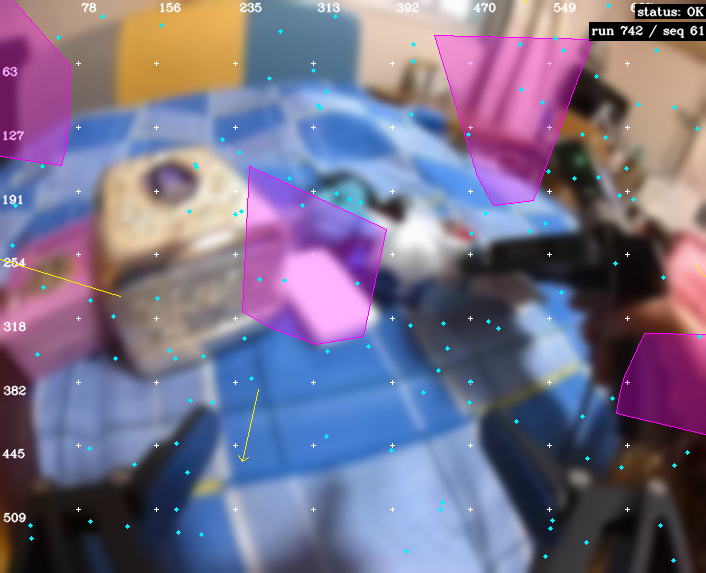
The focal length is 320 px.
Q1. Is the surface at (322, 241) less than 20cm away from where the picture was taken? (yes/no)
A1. no

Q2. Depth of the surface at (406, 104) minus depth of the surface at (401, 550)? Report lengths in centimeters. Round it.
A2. 88cm

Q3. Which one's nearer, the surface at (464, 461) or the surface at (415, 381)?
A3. the surface at (464, 461)

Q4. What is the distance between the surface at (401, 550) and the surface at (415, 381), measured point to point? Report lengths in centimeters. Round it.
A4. 13cm

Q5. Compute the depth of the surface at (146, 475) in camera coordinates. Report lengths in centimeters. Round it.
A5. 6cm

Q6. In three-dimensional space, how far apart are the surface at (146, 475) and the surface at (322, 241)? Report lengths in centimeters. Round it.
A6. 28cm

